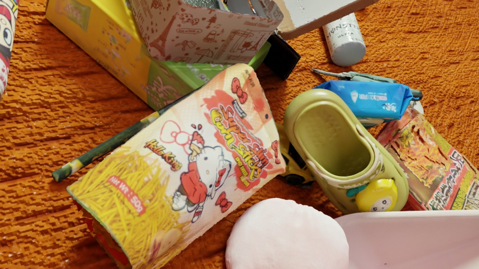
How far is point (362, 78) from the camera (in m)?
0.68
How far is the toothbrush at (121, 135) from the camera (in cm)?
43.2
